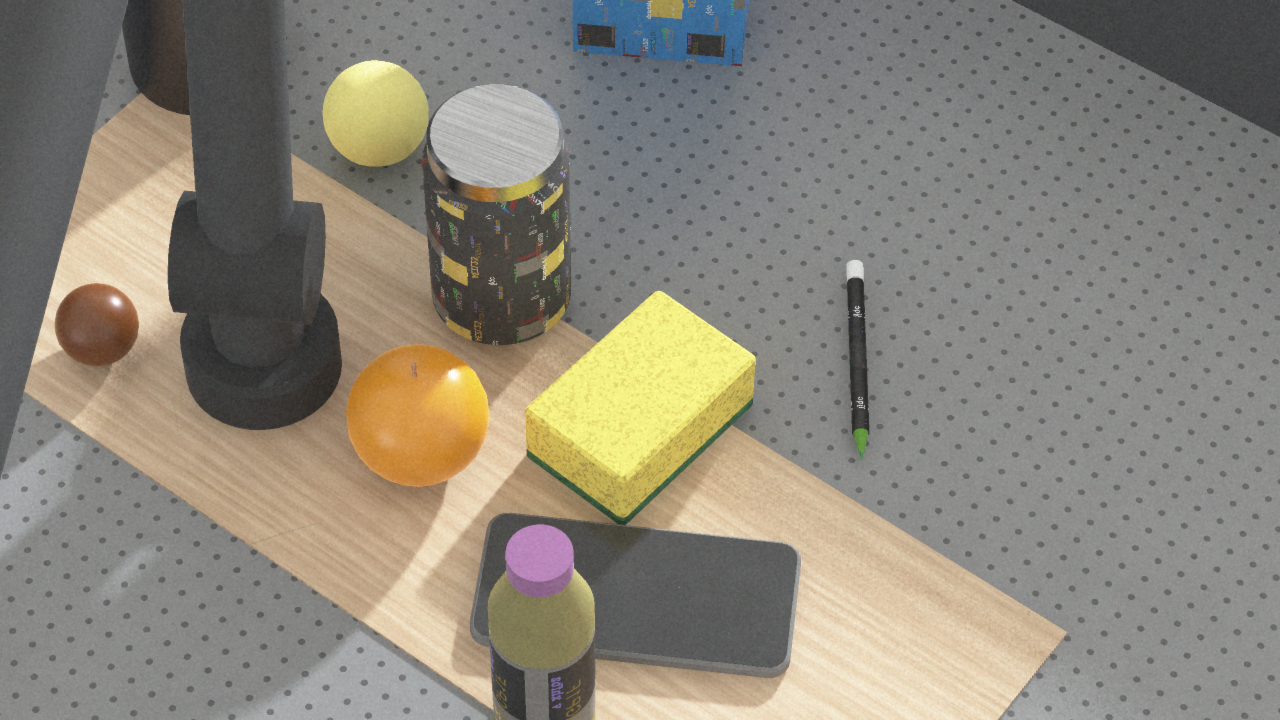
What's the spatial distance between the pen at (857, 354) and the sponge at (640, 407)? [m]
I'd say 0.13 m.
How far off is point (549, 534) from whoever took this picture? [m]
It's about 1.38 m away.
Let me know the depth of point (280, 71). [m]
Maybe 1.45 m.
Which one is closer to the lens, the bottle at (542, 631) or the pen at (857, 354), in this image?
The closer one is the bottle.
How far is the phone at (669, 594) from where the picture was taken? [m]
It's about 1.52 m away.
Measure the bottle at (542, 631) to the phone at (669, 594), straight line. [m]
Roughly 0.15 m in a straight line.
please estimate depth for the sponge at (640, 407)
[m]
Depth: 1.55 m.
